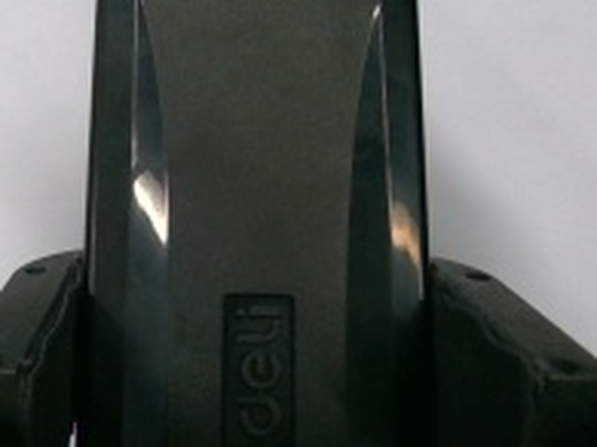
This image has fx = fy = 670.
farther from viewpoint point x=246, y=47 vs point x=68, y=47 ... point x=68, y=47
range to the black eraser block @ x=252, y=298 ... 8 centimeters
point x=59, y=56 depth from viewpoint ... 18 centimeters
